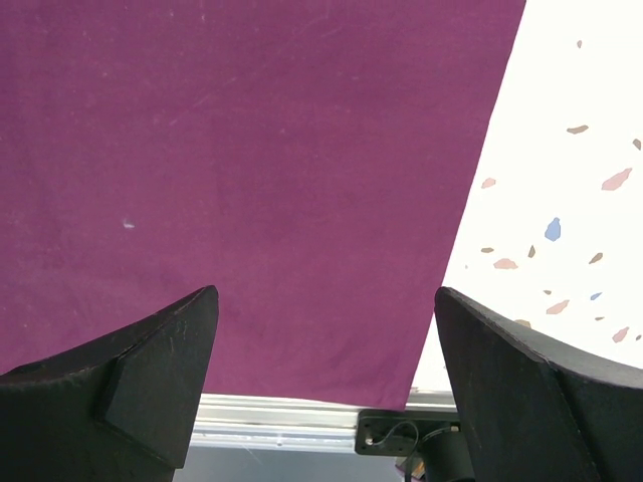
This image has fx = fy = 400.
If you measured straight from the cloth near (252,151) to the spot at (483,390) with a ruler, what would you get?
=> 21.9 centimeters
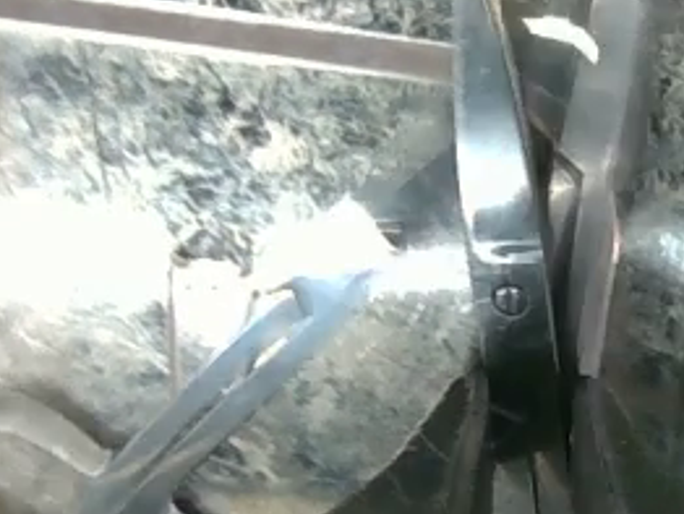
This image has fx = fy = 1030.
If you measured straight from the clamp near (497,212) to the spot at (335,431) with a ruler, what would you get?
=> 5.0 centimeters
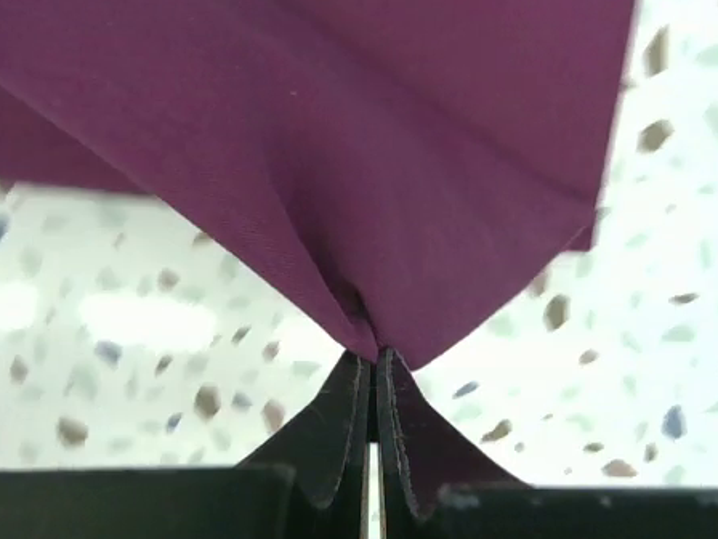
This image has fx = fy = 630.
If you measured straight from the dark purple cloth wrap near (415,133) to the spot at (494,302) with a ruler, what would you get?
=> 10.0 centimeters
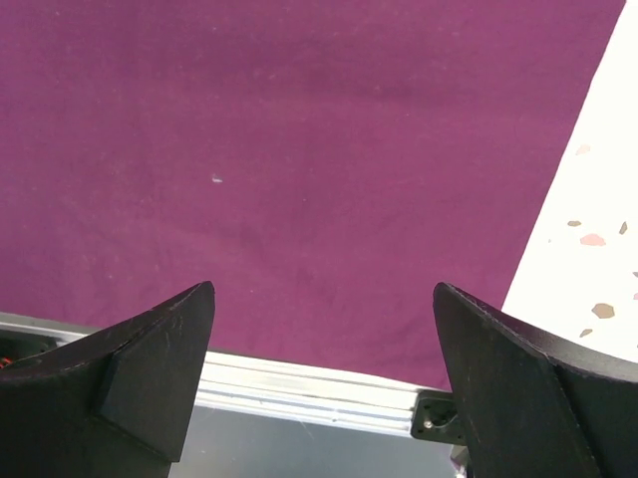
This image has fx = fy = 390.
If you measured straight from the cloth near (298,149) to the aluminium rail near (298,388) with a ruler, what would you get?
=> 26.5 centimeters
